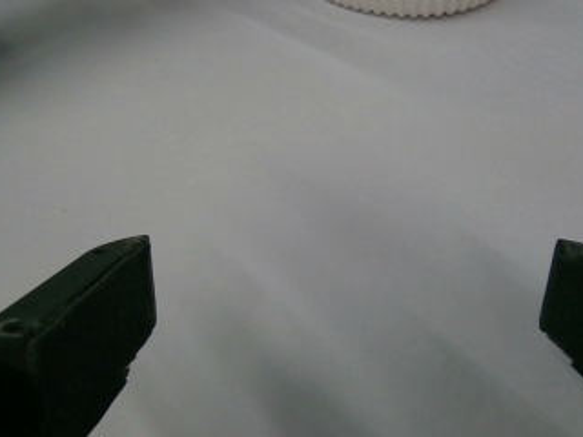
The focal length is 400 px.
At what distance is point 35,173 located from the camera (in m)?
0.196

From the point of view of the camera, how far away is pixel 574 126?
0.160m

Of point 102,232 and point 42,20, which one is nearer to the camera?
point 102,232

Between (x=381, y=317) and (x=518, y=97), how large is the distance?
0.125 m

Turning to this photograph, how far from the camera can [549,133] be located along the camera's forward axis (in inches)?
6.29

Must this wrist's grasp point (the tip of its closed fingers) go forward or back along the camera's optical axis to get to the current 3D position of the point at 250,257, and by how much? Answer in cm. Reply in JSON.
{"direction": "forward", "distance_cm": 3.5}

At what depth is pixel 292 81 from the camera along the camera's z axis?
0.208 metres

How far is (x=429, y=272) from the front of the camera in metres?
0.132

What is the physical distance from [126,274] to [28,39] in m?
0.295

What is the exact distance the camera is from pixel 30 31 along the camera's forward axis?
29.3 centimetres

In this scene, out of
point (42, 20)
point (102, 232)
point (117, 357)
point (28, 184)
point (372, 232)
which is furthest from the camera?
point (42, 20)

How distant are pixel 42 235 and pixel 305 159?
11.6 cm

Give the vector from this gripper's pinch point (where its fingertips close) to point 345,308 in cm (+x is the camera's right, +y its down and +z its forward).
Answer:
(0.4, 2.3, 1.7)

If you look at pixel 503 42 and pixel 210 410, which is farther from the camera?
pixel 503 42

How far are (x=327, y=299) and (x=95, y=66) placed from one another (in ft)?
0.704

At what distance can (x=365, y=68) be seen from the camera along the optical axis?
0.672 ft

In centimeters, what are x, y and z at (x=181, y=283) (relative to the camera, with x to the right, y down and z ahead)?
(-4.0, 2.4, 14.5)

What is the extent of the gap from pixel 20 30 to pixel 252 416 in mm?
329

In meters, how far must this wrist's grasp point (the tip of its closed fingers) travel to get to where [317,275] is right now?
0.030

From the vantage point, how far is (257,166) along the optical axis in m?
0.175

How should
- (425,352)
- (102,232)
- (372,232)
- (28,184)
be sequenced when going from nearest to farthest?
1. (425,352)
2. (372,232)
3. (102,232)
4. (28,184)

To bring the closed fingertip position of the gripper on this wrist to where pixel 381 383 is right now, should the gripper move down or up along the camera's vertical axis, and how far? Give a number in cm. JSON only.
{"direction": "down", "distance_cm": 4.1}

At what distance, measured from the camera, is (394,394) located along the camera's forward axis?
111 millimetres

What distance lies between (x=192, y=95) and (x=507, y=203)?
0.532 feet

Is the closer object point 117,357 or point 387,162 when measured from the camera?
point 117,357

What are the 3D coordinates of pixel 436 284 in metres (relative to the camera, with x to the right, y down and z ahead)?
(0.048, 0.022, 0.129)

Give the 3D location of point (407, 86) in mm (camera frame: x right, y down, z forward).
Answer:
(57, -65, 191)
